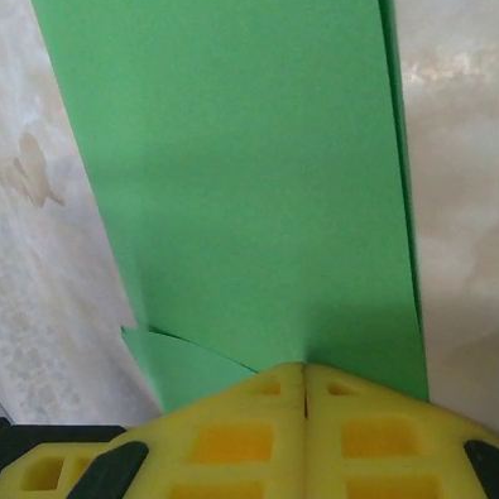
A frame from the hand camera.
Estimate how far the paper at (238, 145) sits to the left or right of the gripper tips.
Left 1 centimetre.
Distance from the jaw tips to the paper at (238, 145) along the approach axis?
Approx. 1 centimetre.
